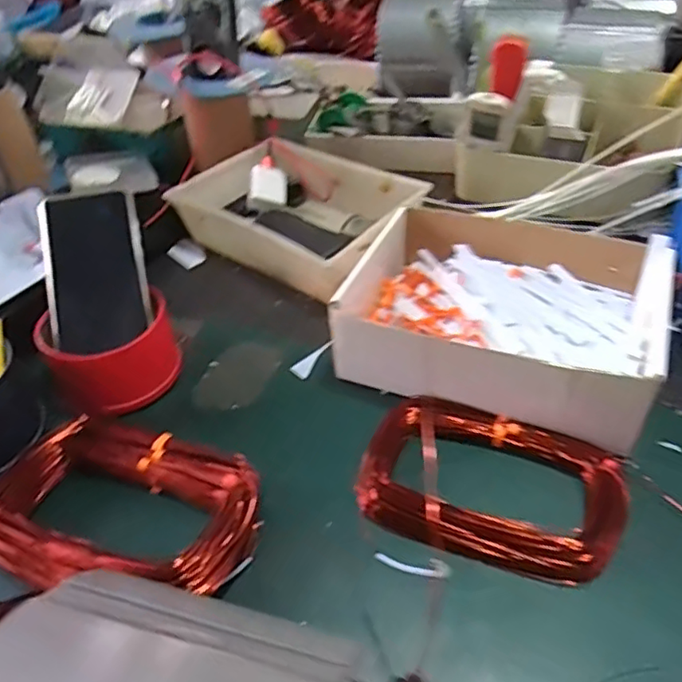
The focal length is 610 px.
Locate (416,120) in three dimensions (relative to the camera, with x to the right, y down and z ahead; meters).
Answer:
(0.102, -0.297, 0.825)

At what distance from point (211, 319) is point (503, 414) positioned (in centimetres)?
29.7

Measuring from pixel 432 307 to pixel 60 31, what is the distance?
3.601ft

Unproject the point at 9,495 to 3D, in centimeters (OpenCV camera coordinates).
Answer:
(-23.4, 10.9, 43.2)

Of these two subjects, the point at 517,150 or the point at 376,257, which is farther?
the point at 517,150

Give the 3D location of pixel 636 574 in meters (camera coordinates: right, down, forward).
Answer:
(0.183, 0.145, 0.380)

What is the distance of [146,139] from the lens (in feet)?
2.639

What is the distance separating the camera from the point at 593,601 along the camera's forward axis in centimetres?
37.4

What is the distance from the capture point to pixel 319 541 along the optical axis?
418 millimetres

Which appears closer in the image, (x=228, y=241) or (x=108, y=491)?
(x=108, y=491)

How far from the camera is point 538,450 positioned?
44.8 cm

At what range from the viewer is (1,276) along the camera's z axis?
0.616 metres

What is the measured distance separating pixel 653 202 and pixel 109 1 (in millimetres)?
1195

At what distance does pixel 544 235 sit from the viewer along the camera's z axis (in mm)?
563

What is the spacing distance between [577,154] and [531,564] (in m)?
0.462

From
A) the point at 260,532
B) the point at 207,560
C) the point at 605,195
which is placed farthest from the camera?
the point at 605,195

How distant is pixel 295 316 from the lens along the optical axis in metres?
0.601

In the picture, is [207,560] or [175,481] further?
[175,481]

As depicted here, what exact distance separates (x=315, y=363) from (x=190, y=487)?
0.156 metres

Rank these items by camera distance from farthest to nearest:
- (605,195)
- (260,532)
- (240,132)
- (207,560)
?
(240,132)
(605,195)
(260,532)
(207,560)

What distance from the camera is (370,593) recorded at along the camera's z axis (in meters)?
0.387

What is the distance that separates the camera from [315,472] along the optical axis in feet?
1.504

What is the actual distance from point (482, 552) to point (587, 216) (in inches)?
15.95
